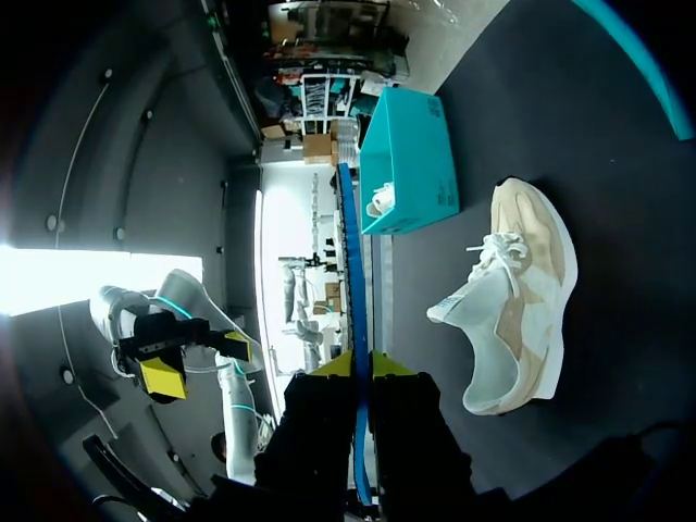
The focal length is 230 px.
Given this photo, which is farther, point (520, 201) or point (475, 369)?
point (475, 369)

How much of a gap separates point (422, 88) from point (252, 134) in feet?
12.796

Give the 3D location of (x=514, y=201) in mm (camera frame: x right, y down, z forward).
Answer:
(169, -74, 206)

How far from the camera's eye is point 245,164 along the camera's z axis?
4.439 meters

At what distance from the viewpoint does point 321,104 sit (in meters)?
3.023

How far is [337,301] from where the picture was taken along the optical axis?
182.64 inches

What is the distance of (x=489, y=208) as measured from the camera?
325mm

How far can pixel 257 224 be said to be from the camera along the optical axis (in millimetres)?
4624

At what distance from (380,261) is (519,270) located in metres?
1.054

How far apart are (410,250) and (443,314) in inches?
20.77

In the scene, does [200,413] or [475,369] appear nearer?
[475,369]

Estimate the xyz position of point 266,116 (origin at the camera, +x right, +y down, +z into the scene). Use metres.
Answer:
(-2.027, -3.181, 3.733)

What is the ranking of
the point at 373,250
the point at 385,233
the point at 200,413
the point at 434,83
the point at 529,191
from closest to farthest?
the point at 529,191 → the point at 385,233 → the point at 373,250 → the point at 434,83 → the point at 200,413

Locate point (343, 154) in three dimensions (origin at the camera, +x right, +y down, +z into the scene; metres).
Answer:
(-0.245, -1.374, 2.535)

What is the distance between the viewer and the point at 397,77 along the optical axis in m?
2.264

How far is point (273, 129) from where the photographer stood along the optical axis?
3893 mm

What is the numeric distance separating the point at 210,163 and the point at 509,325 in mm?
5041

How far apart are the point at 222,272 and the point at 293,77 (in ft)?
13.432

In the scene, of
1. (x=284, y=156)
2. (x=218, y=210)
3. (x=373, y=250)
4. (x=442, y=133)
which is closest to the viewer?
(x=442, y=133)

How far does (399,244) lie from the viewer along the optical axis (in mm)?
801

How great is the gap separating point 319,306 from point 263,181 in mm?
3106

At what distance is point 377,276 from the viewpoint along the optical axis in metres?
1.253

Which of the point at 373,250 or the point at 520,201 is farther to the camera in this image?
the point at 373,250
